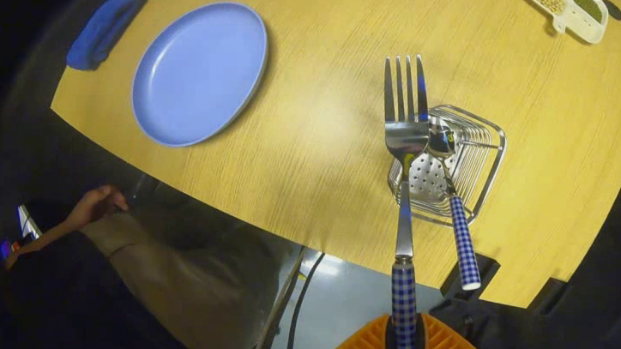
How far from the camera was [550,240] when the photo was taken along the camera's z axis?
0.274 metres

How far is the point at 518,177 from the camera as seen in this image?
0.914ft

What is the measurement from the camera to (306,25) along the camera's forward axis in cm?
31.4

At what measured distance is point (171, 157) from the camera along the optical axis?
36.8 cm

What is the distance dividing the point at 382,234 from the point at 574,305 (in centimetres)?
63.3

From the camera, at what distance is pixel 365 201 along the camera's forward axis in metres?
0.320

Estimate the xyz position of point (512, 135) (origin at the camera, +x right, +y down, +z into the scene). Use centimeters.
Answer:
(23.8, -6.3, 27.6)

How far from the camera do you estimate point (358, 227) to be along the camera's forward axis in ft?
1.064

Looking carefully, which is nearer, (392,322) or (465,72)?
(392,322)

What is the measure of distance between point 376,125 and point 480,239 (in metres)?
0.209

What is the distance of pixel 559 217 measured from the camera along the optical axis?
26.9 centimetres

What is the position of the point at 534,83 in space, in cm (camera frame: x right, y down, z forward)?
(26.9, -15.0, 26.0)

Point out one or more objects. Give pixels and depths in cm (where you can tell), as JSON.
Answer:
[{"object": "spoon", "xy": [455, 207]}, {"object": "folded blue cloth", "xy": [108, 25]}, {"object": "blue plate", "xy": [199, 73], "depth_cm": 34.1}, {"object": "wire cutlery holder", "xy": [483, 154]}, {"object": "fork", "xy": [403, 137]}]

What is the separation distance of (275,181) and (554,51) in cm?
42.6

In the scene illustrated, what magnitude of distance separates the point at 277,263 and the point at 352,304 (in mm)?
902

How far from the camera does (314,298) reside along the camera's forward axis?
1295 millimetres

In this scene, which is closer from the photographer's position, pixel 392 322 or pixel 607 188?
pixel 392 322
